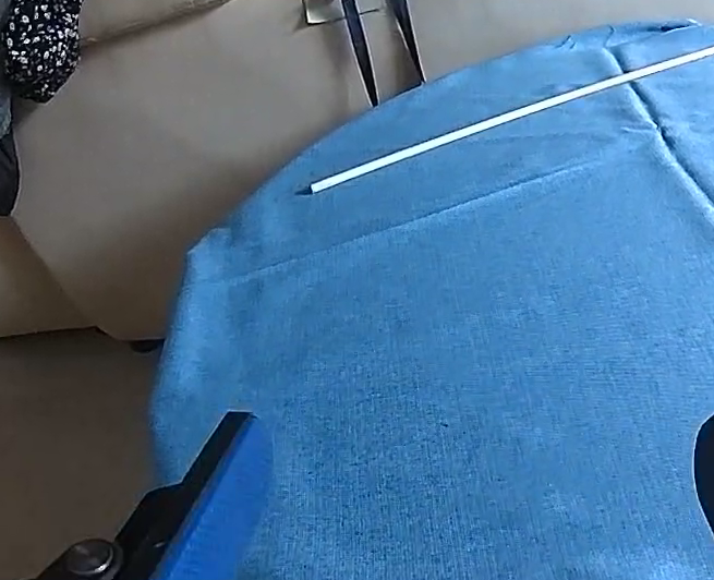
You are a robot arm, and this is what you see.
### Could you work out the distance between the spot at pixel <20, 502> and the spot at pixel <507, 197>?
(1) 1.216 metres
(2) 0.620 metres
(1) 1.216 metres

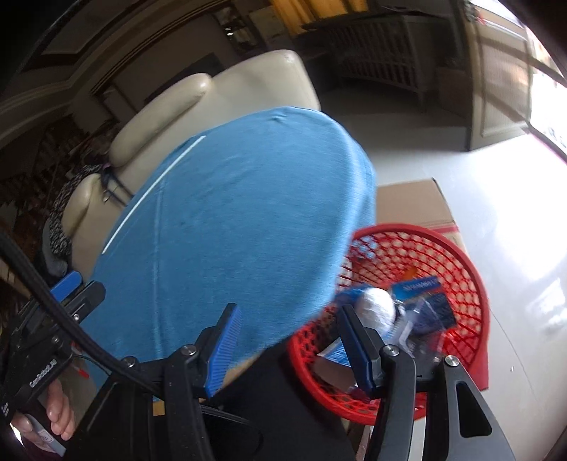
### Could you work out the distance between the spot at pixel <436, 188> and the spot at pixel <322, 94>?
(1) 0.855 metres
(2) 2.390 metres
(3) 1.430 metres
(2) 2.390 metres

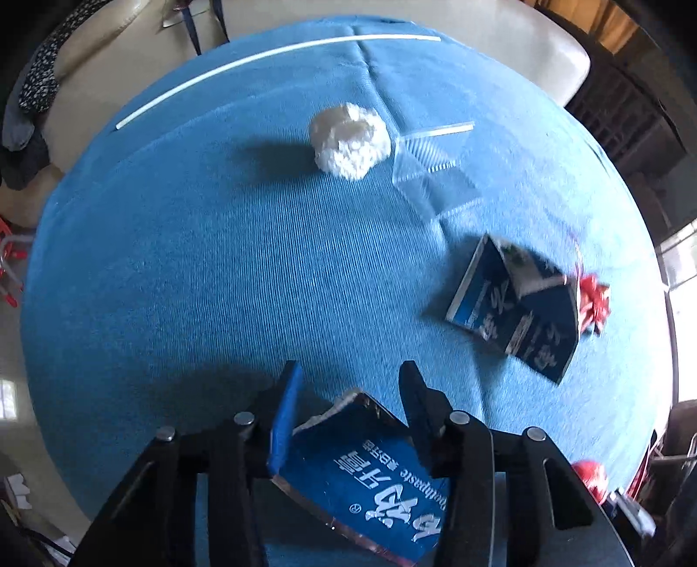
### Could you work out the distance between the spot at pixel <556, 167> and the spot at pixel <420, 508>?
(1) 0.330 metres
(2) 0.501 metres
(1) 0.330 metres

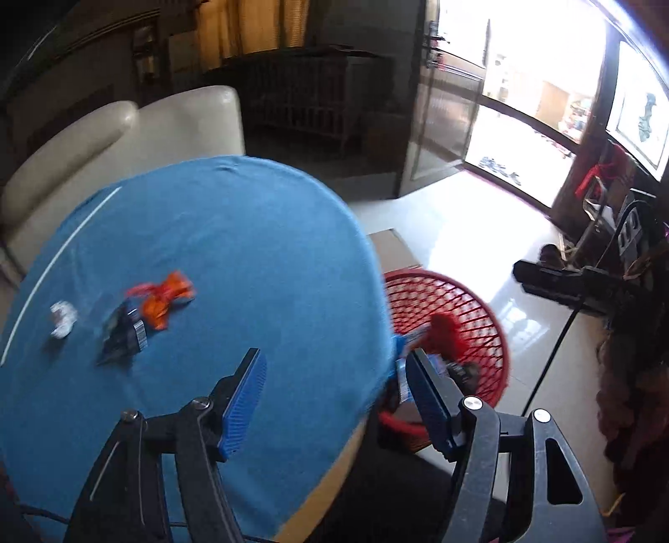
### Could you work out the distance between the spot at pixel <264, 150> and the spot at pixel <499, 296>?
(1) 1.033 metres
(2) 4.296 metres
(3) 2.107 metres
(3) 2.107 metres

